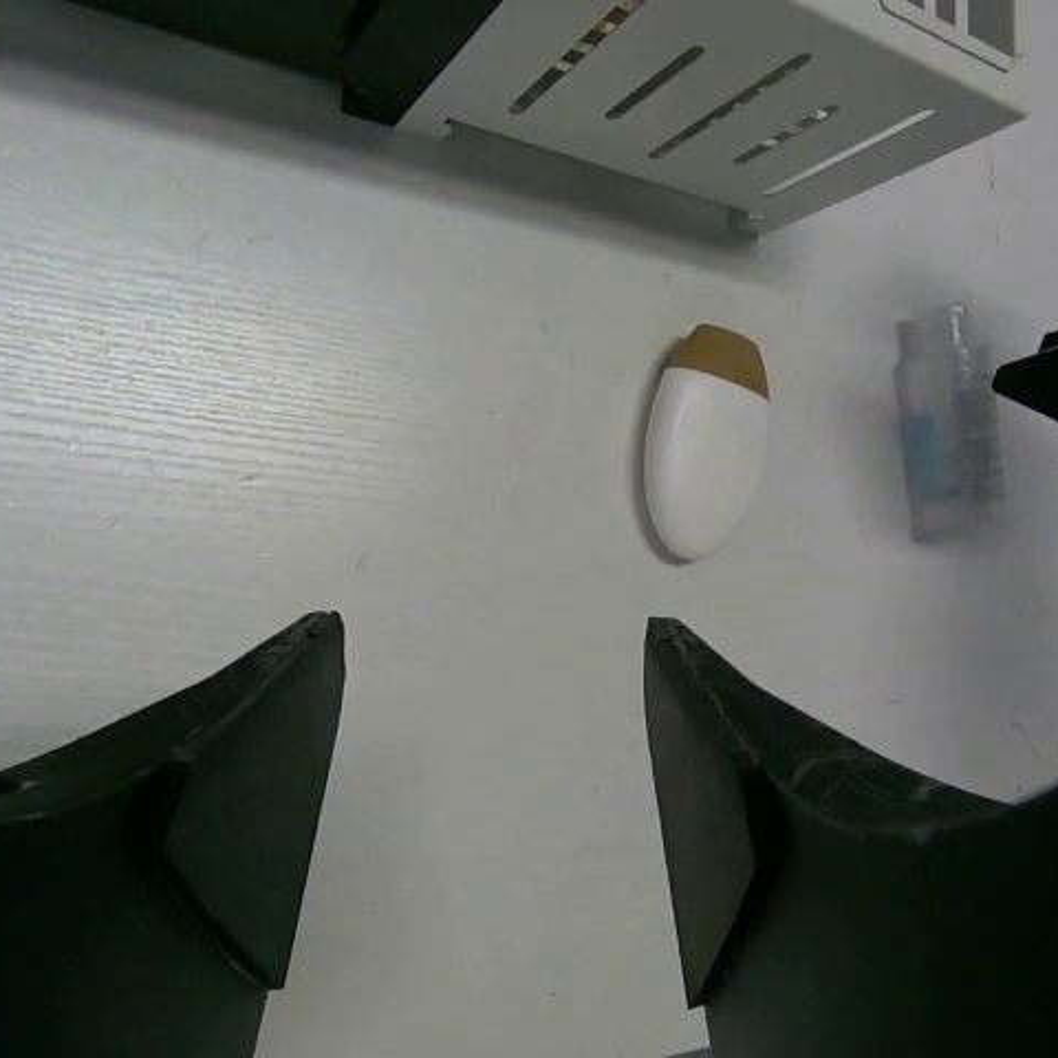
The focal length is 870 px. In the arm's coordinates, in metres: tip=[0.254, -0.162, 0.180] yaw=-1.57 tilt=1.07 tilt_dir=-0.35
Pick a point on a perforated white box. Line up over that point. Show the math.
Perforated white box: at (765, 109)
Spot straight below the gripper: (244, 619)
Offset right in the image ≈ 0.148 m
Offset up in the image ≈ 0.178 m
Image right, in the arm's axes = (cos(yaw), sin(yaw)) = (cos(-1.57), sin(-1.57)) = (0.001, -1.000)
Image up, in the arm's axes = (-sin(yaw), cos(yaw)) = (1.000, 0.001)
Move = offset right · image right + offset up · image up = 0.148 · (0.001, -1.000) + 0.178 · (1.000, 0.001) = (0.178, -0.148) m
Target = tip + move = (0.254, -0.162) + (0.178, -0.148) = (0.432, -0.310) m
Distance to move = √(0.178² + (-0.148)²) = 0.231 m
Lined up already (within 0.02 m)? 0.231 ≥ 0.02, so no
